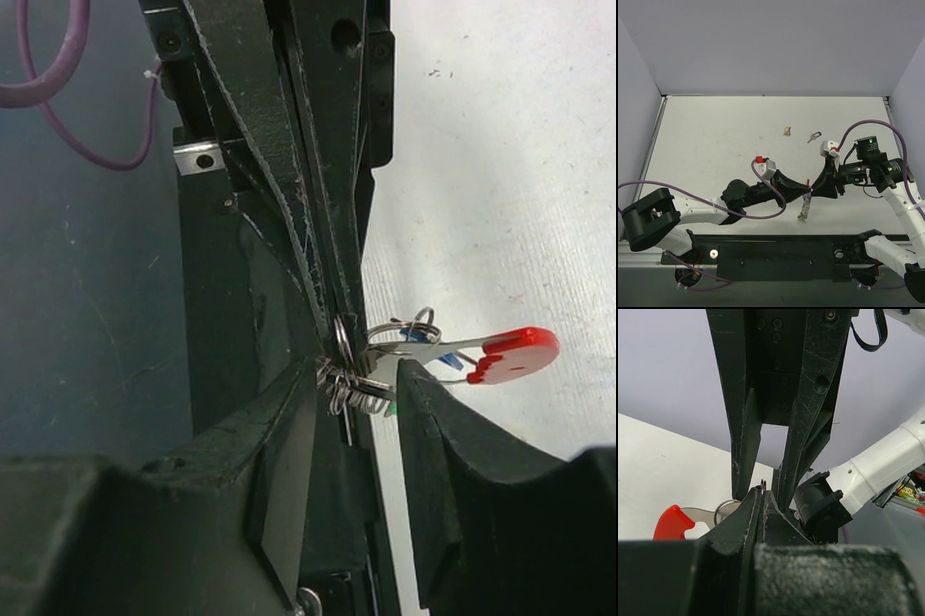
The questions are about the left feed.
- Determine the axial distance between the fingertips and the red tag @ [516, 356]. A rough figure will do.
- approximately 2cm
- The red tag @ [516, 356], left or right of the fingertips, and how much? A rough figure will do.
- right by 6cm
